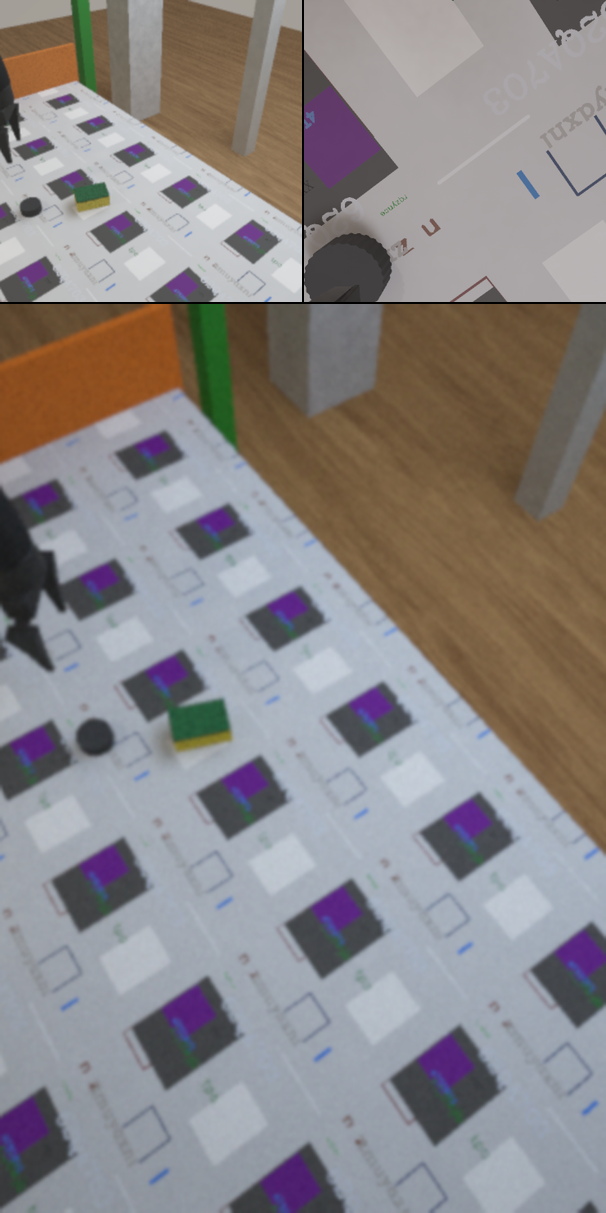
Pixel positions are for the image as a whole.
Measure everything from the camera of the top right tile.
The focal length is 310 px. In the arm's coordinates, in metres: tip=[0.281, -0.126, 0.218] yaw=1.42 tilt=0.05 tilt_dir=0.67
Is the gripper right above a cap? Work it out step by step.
Cap: pixel (350, 267)
Going straight down, the gripper lands at: (479, 213)
Offset right in the image ≈ -0.094 m
Offset up in the image ≈ -0.033 m
Image right, in the arm's axes = (cos(yaw), sin(yaw)) = (cos(1.42), sin(1.42)) = (0.150, 0.989)
Image up, in the arm's axes = (-sin(yaw), cos(yaw)) = (-0.989, 0.150)
Move = offset right × image right + offset up × image up = -0.094 × (0.150, 0.989) + (-0.033) × (-0.989, 0.150) = (0.019, -0.098) m
Target = tip + move = (0.281, -0.126) + (0.019, -0.098) = (0.300, -0.224) m
Length of the move = √(0.019² + (-0.098)²) = 0.100 m
Lined up (within 0.02 m)? 0.100 ≥ 0.02, so no
